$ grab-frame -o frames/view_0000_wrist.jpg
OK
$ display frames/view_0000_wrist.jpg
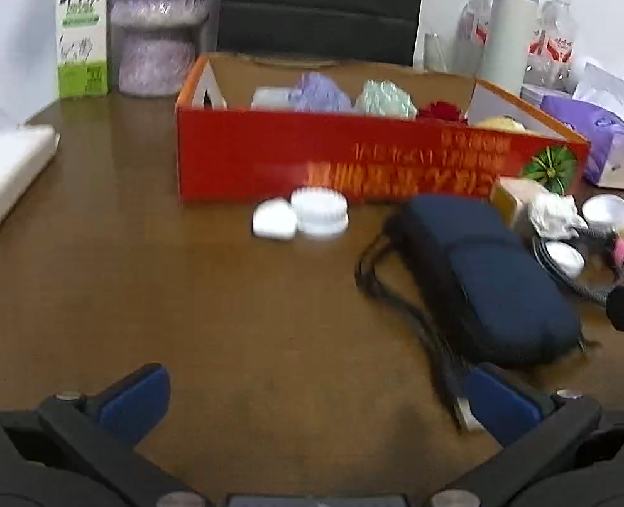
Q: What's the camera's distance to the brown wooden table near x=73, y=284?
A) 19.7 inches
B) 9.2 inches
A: B)
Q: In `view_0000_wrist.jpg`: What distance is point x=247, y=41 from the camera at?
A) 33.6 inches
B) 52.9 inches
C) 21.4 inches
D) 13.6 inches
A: C)
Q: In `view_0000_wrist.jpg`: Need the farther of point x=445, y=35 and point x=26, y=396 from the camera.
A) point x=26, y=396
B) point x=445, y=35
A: B)
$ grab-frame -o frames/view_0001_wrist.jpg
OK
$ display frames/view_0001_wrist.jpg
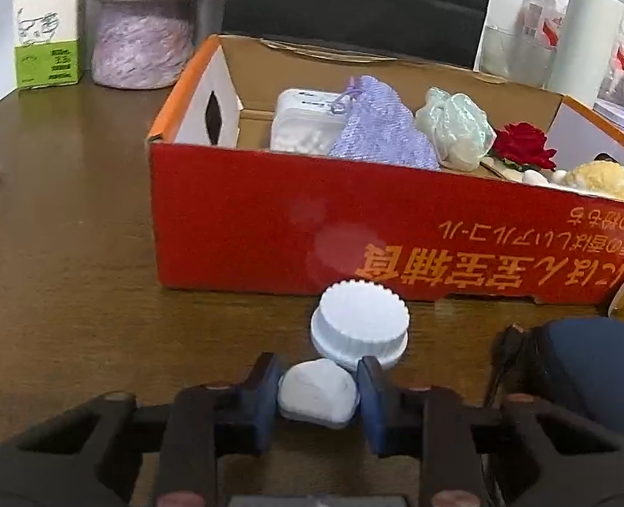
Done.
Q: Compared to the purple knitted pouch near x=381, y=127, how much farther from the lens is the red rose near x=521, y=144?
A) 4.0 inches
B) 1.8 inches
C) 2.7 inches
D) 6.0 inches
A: C)
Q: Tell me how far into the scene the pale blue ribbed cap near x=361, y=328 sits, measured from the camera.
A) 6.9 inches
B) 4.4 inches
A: A)
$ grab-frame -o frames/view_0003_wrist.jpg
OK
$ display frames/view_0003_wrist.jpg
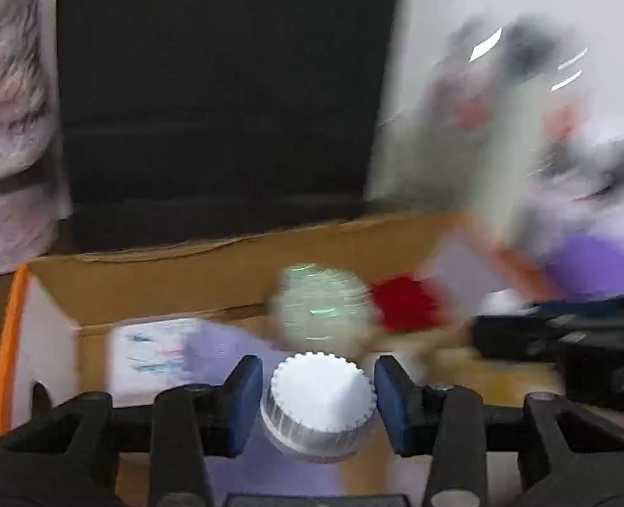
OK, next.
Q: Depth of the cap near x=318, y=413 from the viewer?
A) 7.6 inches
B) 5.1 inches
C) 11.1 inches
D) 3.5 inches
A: B)
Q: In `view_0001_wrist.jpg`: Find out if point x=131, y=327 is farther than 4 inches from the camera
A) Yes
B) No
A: A)
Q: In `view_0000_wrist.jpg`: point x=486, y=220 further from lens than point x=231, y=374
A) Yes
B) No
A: A)
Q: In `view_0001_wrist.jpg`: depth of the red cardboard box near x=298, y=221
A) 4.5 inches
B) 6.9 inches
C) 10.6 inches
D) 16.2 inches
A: B)
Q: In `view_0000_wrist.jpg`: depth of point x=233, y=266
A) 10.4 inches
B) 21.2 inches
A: A)
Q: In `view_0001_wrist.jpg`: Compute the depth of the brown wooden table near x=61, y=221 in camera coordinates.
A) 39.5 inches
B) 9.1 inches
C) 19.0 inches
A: B)
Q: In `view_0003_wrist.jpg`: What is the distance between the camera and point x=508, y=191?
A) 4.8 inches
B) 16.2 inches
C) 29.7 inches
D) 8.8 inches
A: B)
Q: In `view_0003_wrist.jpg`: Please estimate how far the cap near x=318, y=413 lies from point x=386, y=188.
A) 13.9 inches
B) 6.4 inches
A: A)
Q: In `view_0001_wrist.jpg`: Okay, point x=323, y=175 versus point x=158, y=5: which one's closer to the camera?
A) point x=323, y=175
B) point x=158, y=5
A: A)
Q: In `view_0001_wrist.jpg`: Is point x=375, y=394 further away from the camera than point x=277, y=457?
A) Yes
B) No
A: B)
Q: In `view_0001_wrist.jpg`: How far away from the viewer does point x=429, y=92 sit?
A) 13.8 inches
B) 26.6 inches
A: A)
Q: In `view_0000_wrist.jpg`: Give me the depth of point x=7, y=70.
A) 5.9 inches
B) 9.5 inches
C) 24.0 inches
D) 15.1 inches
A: C)
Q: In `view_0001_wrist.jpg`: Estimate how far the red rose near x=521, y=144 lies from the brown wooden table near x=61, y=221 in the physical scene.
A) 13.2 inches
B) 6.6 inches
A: A)
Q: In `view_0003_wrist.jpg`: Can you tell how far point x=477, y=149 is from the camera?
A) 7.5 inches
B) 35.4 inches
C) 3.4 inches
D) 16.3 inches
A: D)
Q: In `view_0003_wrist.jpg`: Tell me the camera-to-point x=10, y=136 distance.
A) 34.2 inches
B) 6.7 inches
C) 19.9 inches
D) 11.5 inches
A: D)
